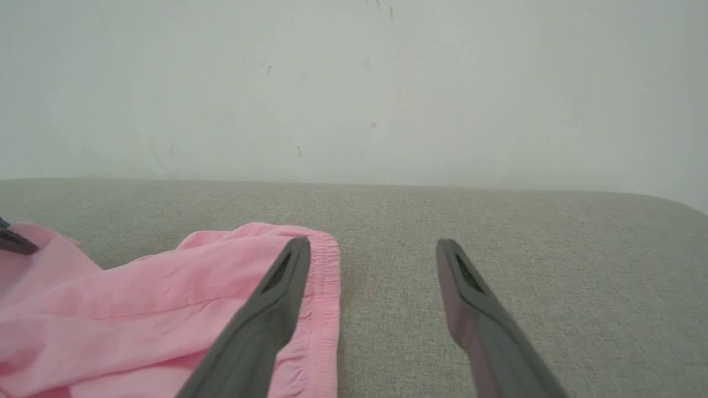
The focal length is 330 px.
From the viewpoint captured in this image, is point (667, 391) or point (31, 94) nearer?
point (667, 391)

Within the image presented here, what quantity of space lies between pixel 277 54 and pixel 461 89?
0.274m

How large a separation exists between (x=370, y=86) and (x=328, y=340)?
387 mm

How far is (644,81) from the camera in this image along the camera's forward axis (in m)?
0.429

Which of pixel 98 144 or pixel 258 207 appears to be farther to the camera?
pixel 98 144

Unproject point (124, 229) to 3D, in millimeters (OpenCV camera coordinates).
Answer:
(-228, 31, 338)

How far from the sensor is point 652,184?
49.8 centimetres

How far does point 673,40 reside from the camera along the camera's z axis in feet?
1.313

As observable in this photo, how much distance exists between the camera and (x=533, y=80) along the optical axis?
45.6 centimetres

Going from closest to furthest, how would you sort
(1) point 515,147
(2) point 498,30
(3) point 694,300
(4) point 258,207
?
(3) point 694,300 → (4) point 258,207 → (2) point 498,30 → (1) point 515,147

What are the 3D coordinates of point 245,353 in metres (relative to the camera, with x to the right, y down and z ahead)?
(-0.022, 0.032, 0.069)

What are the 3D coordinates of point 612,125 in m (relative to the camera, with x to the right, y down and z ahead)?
(0.383, -0.109, 0.465)

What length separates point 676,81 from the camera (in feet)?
1.384

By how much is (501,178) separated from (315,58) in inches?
13.70

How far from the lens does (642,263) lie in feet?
0.879

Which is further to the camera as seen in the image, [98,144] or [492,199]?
[98,144]

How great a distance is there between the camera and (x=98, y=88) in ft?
1.849

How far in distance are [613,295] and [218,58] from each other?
1.843ft

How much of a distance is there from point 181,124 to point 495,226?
1.717 feet

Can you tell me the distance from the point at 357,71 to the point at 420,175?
19.4 centimetres

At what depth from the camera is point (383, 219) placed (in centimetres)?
34.1

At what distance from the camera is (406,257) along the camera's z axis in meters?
0.284

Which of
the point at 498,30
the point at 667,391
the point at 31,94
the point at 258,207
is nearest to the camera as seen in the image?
the point at 667,391
